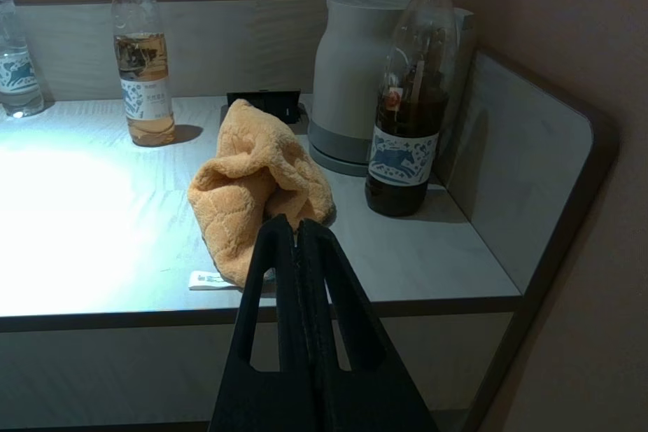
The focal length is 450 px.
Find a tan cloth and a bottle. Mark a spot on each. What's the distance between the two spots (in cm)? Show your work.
Tan cloth: at (259, 181), depth ≈ 42.8 cm
Bottle: at (415, 88), depth ≈ 39.5 cm
Difference in the image plane ≈ 15.8 cm
Depth difference = 42.8 - 39.5 = 3.3 cm
Distance = √(difference in the image plane² + depth difference²) = √(15.8² + 3.3²) = 16.1 cm
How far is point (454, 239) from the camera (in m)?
0.448
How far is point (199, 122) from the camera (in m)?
0.693
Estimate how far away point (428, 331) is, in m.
0.410
